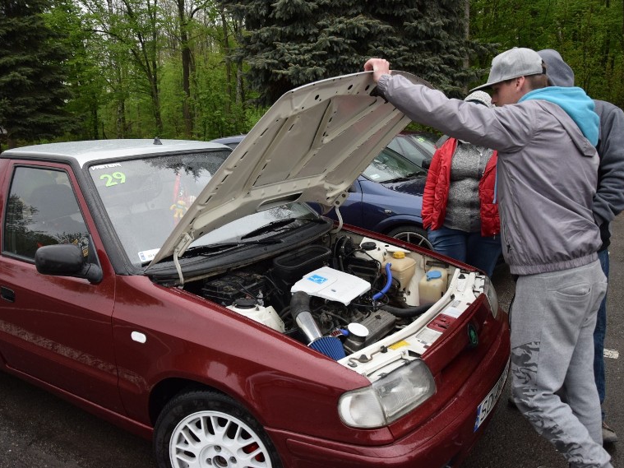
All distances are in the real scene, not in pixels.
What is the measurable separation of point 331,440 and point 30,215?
7.18 feet

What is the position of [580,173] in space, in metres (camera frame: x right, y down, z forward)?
(1.14, -0.25, 2.12)

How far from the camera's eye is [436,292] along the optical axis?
9.96 feet

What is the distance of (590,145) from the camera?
215cm

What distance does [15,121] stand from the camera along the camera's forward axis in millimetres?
16505

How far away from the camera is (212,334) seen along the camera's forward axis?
208 cm

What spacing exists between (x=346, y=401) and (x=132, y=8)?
23115 mm

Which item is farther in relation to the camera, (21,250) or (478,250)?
(478,250)

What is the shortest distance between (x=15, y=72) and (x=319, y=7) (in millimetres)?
11720

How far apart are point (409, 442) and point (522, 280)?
884mm

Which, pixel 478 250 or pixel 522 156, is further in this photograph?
pixel 478 250

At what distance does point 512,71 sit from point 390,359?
54.5 inches

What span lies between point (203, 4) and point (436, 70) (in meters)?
14.3

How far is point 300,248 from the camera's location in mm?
2990

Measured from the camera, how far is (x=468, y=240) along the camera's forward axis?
383cm

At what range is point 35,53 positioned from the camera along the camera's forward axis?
1695 centimetres

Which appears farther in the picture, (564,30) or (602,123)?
(564,30)

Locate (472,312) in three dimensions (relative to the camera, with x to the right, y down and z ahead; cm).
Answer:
(82, 40, 256)

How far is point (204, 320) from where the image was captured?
2.11 m

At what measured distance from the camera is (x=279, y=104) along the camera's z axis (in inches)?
80.2

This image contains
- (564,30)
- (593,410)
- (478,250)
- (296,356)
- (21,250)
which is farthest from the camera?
(564,30)

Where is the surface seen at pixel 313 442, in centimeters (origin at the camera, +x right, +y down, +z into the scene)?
(1, 80, 190)

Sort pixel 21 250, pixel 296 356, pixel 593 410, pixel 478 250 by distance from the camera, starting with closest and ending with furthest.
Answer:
pixel 296 356 → pixel 593 410 → pixel 21 250 → pixel 478 250
